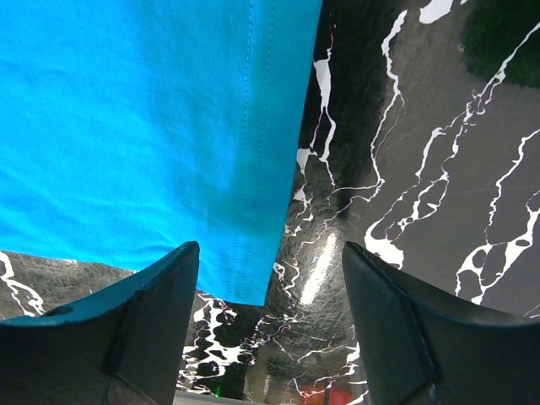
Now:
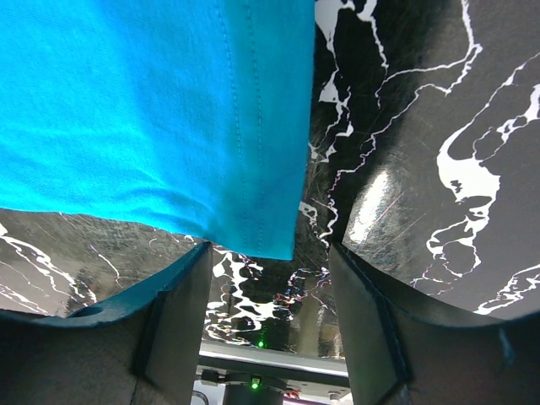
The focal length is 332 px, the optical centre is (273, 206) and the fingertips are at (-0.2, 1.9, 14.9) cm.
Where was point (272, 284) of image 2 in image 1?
[241, 329]
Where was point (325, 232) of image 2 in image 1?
[289, 285]
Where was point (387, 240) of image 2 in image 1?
[333, 293]
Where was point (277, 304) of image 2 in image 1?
[243, 348]
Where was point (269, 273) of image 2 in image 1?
[241, 319]
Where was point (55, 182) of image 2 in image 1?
[88, 237]
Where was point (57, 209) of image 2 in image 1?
[79, 258]
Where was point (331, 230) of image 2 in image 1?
[293, 284]
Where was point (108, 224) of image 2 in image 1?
[114, 272]
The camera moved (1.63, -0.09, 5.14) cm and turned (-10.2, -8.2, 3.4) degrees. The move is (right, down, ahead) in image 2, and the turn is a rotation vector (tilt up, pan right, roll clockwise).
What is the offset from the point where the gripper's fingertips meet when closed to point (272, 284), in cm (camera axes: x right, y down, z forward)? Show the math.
Same point in image 1: (241, 329)
Lens distortion: small
Without the rotation = (241, 329) rotated by (10.2, 8.2, -3.4) degrees = (294, 265)
Shift in x = 294 - 272 = 22 px
Pixels from centre = 294 - 273 = 21 px
Depth = (focal length * move right - pixels from centre * move ahead) / shift = (332 * 1.63 - 21 * 5.14) / 22 = (541.16 - 107.94) / 22 = 433.22 / 22 = 19.7 cm
Right of the camera = (x - centre x) * depth / focal length = (272 - 273) * 19.7 / 332 = -0.1 cm
Down from the camera = (y - centre y) * depth / focal length = (284 - 206) * 19.7 / 332 = 4.6 cm
From the fingertips = (right, down, depth) - fingertips = (-0.1, 4.6, 19.7) - (-0.2, 1.9, 14.9) = (0.1, 2.7, 4.8) cm
Between the fingers? no
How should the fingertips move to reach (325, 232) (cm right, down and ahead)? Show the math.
Same point in image 1: (289, 285)
Lens distortion: small
Without the rotation = (289, 285) rotated by (10.2, 8.2, -3.4) degrees = (339, 223)
Shift in x = 339 - 325 = 14 px
Pixels from centre = 339 - 273 = 66 px
Depth = (focal length * move right - pixels from centre * move ahead) / shift = (332 * 1.63 - 66 * 5.14) / 14 = (541.16 - 339.24) / 14 = 201.92 / 14 = 14.4 cm
Right of the camera = (x - centre x) * depth / focal length = (325 - 273) * 14.4 / 332 = 2.3 cm
Down from the camera = (y - centre y) * depth / focal length = (232 - 206) * 14.4 / 332 = 1.1 cm
From the fingertips = (right, down, depth) - fingertips = (2.3, 1.1, 14.4) - (-0.2, 1.9, 14.9) = (2.5, -0.8, -0.5) cm
Between the fingers? maybe
